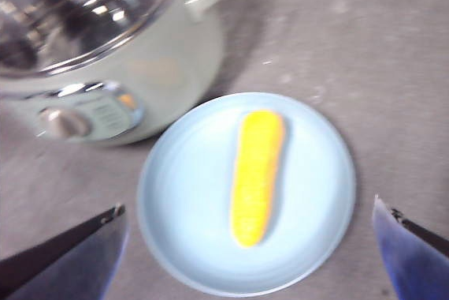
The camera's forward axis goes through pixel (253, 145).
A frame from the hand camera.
Quick one: the steamer relative to the gripper fingertips, in millimetres, axes x right, y forward, z up?
(-112, 153, 101)
